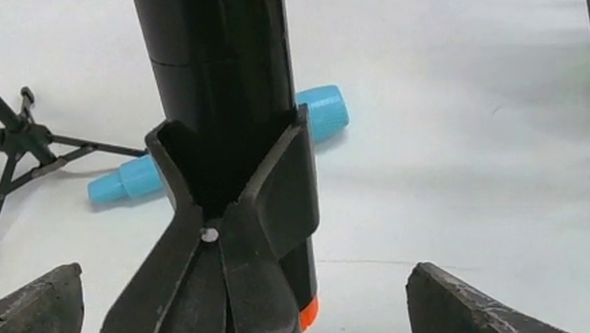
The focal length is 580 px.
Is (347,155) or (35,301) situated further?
(347,155)

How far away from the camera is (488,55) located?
0.530 meters

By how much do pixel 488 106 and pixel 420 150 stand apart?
0.071 metres

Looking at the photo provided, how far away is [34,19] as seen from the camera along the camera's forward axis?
0.667 metres

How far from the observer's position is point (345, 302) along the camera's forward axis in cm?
42.9

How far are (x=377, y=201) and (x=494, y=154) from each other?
3.96 inches

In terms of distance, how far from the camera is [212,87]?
14.6 cm

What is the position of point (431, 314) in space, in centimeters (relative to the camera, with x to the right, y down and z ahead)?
(3.0, 3.3, 12.9)

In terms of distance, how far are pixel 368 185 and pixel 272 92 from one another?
1.100 ft

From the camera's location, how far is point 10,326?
0.098 meters

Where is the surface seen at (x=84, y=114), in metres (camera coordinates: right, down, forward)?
(-0.214, -0.053, 0.573)

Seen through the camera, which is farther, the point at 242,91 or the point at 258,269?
the point at 242,91

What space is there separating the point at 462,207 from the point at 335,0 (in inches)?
10.25

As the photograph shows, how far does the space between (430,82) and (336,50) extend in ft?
0.314

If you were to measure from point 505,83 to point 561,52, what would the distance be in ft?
0.186

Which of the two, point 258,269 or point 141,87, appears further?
point 141,87

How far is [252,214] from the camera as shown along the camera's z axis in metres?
0.139

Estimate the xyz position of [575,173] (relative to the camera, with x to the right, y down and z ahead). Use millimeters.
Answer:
(214, 6, 457)

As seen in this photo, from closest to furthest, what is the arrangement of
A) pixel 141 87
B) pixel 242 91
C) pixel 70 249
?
pixel 242 91 → pixel 70 249 → pixel 141 87

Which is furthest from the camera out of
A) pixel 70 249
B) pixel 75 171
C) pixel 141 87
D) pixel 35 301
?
pixel 141 87

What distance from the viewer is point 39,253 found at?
1.623ft

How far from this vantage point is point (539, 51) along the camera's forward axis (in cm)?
52.4

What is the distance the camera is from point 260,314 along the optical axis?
4.49 inches
